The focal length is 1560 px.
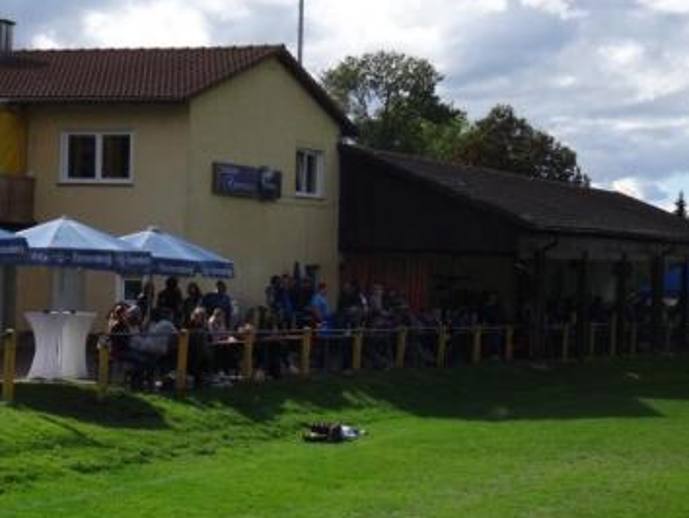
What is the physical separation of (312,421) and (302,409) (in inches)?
28.7

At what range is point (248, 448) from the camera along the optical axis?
766 inches

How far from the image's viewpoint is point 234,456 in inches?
736

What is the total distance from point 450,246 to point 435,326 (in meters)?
4.82

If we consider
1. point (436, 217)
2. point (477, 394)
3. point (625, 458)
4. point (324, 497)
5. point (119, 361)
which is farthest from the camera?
point (436, 217)

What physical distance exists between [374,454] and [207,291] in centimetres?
1352

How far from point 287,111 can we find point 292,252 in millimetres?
3136

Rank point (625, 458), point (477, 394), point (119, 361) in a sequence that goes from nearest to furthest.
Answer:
point (625, 458) → point (119, 361) → point (477, 394)

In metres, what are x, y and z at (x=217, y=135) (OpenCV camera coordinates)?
(-2.63, -2.55, 32.20)

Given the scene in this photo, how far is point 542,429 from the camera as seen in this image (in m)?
22.3

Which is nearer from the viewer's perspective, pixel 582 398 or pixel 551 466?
pixel 551 466

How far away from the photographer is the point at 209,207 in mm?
31931

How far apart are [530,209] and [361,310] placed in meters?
8.88

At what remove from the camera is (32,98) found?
3161cm

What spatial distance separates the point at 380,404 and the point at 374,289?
21.0 feet

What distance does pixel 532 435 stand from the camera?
21433mm

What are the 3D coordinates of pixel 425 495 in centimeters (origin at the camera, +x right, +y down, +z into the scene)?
(81, 237, 1558)

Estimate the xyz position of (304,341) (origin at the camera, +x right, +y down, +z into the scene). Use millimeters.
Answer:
(-642, 1332, 25083)

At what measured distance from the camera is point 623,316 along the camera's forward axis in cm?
3933

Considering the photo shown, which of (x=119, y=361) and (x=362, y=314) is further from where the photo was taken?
(x=362, y=314)

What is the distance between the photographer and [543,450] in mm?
19543

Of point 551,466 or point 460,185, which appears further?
point 460,185

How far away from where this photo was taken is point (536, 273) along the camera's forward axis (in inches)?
1345
